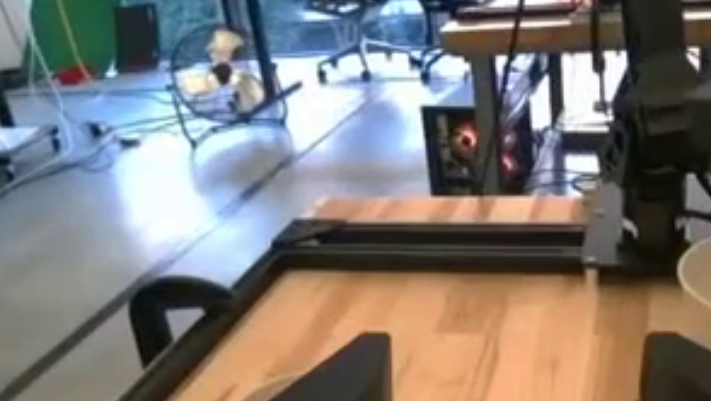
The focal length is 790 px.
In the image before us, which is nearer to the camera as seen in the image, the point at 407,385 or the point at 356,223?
the point at 407,385

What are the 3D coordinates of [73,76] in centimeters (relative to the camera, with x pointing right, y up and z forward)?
(-188.3, 83.3, 559.8)

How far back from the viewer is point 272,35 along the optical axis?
17.194 ft

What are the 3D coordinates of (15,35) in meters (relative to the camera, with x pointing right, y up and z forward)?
(-2.233, 1.091, 5.545)

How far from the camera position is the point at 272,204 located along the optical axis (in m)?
3.720

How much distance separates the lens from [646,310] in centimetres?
64.5

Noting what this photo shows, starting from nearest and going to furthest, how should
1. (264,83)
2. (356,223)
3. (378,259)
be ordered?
(378,259) < (356,223) < (264,83)

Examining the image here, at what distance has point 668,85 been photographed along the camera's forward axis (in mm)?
635

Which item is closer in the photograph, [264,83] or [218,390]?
[218,390]

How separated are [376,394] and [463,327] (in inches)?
23.60

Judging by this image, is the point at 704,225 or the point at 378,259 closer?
the point at 704,225

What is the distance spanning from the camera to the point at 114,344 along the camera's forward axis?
8.980 ft

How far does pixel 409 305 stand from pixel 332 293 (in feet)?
0.291

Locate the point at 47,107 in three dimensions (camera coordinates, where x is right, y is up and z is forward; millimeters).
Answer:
(-2056, 618, 5589)

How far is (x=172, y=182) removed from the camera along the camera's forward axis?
4265 mm

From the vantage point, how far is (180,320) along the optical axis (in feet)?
2.528

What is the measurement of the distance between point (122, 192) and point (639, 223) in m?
3.885

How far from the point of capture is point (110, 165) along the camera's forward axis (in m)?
4.758

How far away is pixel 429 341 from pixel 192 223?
10.196 ft

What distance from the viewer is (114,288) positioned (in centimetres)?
314.3

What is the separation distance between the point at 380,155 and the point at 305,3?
1.444m

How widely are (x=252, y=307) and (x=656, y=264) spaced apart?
384mm

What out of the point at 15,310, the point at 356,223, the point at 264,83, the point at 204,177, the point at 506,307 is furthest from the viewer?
the point at 264,83
